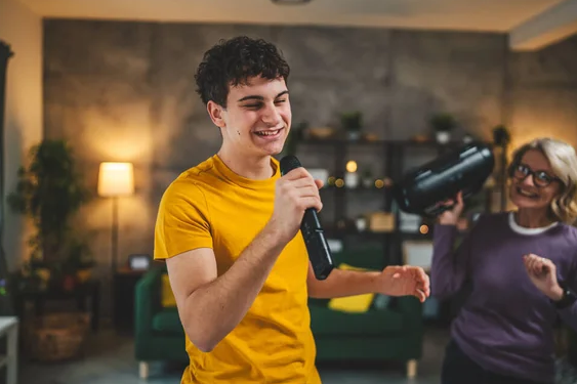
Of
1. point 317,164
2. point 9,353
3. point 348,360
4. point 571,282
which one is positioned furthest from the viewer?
point 317,164

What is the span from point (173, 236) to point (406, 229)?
14.0 ft

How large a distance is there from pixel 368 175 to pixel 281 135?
4.05m

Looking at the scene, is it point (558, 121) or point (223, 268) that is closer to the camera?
point (223, 268)

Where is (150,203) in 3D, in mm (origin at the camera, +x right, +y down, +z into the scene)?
(-1362, 111, 5136)

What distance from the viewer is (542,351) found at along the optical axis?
1646 mm

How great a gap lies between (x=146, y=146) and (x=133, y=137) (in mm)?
146

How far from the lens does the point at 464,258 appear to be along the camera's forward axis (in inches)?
73.7

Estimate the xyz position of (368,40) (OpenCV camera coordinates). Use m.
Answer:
(0.80, -1.52, 5.25)

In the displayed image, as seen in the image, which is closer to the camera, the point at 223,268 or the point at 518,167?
the point at 223,268

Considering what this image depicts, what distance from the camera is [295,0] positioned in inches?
167

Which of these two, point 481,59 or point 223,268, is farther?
point 481,59

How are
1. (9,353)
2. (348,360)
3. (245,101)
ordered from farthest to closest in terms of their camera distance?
(348,360)
(9,353)
(245,101)

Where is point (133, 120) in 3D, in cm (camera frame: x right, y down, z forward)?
(-151, -70, 508)

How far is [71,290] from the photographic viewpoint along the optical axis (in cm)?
427

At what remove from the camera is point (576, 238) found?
1.67m

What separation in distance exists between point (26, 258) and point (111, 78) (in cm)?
186

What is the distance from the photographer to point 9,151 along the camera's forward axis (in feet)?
13.9

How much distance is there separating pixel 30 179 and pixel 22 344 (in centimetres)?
137

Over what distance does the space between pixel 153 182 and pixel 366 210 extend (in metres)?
2.14

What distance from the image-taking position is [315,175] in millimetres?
4768

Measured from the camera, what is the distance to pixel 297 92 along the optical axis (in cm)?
522

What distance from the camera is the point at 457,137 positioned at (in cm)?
534
